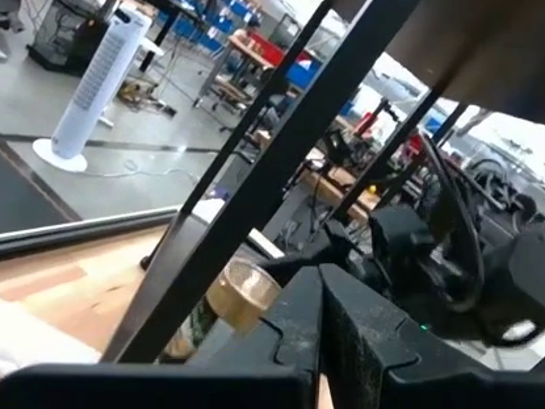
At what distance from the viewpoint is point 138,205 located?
245.3 centimetres

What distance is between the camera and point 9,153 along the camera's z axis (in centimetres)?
211.5

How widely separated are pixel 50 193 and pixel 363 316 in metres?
2.24

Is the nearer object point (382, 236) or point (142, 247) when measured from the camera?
point (382, 236)

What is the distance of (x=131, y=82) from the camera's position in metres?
3.71

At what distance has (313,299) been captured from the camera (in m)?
0.08

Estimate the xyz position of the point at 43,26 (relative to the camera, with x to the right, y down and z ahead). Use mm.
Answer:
(-1792, -1391, 3335)

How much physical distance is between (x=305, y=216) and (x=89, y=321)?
206.0 cm

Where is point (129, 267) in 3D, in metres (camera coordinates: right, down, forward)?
(-0.211, 0.093, 0.626)

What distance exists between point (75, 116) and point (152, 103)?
6.026 ft

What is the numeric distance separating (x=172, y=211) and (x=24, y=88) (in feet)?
8.52

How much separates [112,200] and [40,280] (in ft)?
6.35

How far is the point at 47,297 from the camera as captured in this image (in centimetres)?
48.5

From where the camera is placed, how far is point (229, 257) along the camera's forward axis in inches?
6.92

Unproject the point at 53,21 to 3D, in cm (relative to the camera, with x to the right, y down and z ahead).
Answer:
(-170.3, -141.8, 330.3)

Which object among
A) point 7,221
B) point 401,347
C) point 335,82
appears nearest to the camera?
point 401,347

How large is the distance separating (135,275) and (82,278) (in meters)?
0.09

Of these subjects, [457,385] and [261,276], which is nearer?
[457,385]

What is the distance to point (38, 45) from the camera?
11.073 ft

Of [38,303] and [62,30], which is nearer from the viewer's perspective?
[38,303]

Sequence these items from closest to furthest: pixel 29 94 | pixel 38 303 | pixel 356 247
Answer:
pixel 356 247, pixel 38 303, pixel 29 94

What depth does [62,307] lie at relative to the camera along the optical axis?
0.49 m

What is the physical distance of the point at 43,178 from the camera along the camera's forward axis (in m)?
2.11
